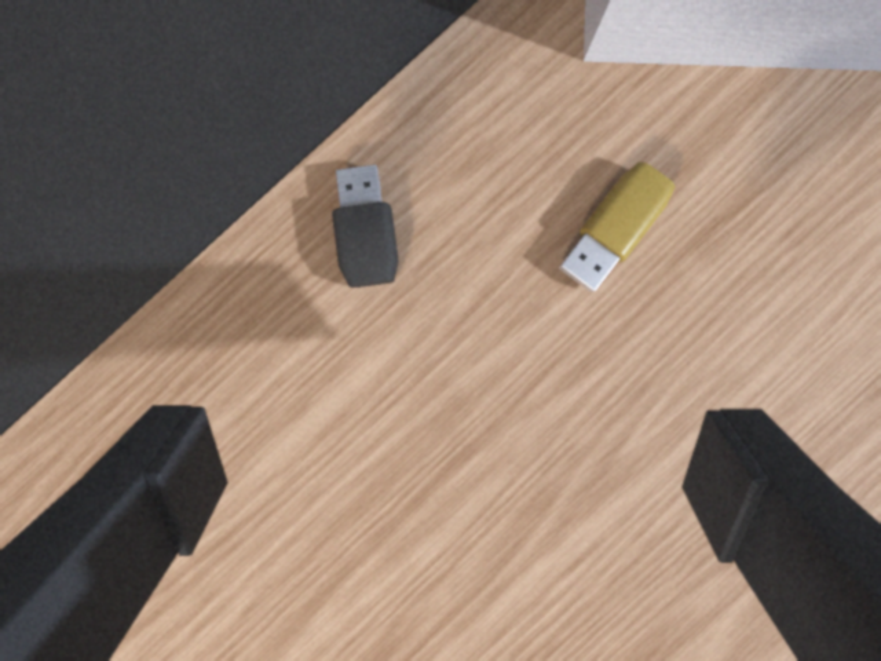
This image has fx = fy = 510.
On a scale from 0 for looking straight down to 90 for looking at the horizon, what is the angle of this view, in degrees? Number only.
3
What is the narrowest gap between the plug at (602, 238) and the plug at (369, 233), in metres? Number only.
0.047
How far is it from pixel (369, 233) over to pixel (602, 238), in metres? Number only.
0.066
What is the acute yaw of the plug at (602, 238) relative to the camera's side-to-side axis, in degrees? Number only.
52
